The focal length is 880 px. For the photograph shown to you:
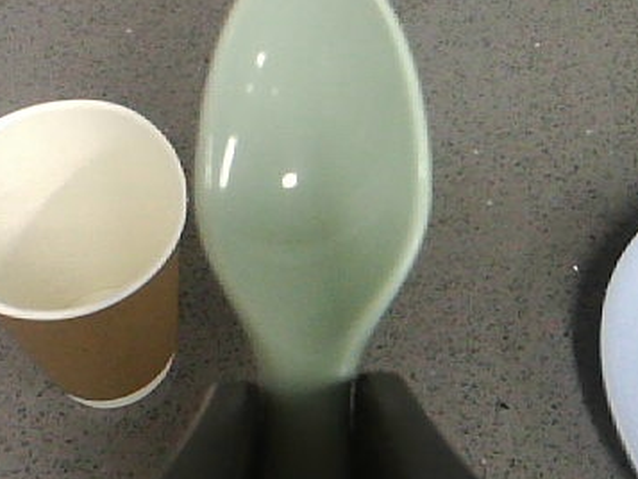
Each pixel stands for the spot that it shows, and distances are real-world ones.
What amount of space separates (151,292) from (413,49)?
0.28 metres

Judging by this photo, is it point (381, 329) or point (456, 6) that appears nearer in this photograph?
point (381, 329)

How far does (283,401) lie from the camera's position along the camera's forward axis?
0.11 metres

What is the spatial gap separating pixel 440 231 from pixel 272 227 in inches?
13.19

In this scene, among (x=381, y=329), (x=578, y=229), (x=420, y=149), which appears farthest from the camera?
(x=578, y=229)

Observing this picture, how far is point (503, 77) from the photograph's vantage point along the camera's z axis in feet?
1.67

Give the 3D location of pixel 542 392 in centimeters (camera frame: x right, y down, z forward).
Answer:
(10.4, 7.1, 41.3)

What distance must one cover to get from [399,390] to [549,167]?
38.8 cm

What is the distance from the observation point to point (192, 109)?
0.48m

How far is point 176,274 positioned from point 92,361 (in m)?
0.05

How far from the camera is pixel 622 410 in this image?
38.4cm

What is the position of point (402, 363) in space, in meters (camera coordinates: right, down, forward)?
(0.039, 0.058, 0.415)

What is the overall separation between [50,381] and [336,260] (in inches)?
12.27

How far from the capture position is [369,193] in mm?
123

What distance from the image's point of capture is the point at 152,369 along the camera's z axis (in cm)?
37.2

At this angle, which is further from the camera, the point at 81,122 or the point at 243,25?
the point at 81,122

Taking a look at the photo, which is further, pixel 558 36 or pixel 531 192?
pixel 558 36

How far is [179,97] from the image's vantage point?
1.602 feet

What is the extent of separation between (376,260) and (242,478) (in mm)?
41

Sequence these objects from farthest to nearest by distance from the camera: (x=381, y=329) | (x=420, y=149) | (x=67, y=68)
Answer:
(x=67, y=68)
(x=381, y=329)
(x=420, y=149)

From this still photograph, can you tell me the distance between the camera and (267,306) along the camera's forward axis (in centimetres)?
12.0

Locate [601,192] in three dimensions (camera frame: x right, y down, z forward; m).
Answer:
(0.150, -0.025, 0.471)

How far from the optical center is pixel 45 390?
0.40 meters
